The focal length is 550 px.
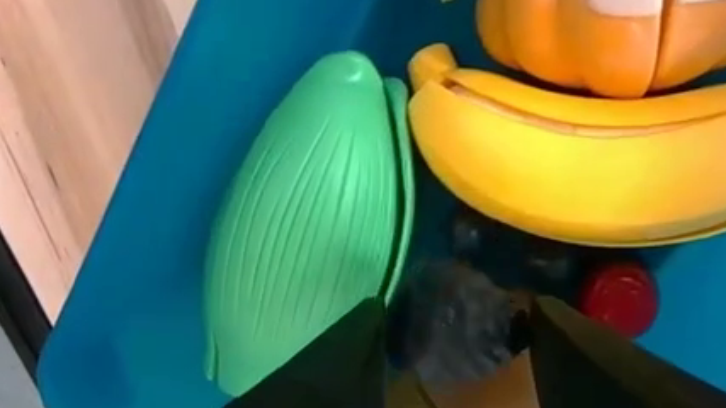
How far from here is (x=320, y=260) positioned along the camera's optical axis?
0.12 m

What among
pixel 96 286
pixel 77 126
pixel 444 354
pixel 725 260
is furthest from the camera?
pixel 77 126

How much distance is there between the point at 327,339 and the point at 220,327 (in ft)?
0.19

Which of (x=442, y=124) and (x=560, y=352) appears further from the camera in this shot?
(x=442, y=124)

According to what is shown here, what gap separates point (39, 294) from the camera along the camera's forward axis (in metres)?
0.21

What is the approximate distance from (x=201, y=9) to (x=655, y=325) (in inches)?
5.65

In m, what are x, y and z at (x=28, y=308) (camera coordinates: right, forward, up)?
(-0.123, 0.212, -0.039)

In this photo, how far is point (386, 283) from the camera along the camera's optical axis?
122 mm

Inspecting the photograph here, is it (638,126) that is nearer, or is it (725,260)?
(638,126)

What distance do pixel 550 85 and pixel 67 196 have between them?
0.16 m

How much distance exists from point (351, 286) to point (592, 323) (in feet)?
0.18

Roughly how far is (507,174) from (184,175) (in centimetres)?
6.9

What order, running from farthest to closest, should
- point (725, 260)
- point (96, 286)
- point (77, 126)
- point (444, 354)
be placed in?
point (77, 126), point (725, 260), point (96, 286), point (444, 354)

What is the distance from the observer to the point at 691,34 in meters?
0.10

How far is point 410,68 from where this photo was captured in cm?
13.9

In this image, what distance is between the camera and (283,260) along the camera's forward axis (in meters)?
0.12

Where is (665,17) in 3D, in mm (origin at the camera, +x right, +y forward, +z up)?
(59, 104, 37)

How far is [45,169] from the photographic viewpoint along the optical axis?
0.19 m

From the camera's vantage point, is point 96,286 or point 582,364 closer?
point 582,364

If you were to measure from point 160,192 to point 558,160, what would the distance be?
8.3 centimetres

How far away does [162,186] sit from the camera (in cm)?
11.3

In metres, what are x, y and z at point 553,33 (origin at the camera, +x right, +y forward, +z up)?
(0.040, 0.114, 0.036)

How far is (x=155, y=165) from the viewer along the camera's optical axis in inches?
4.25
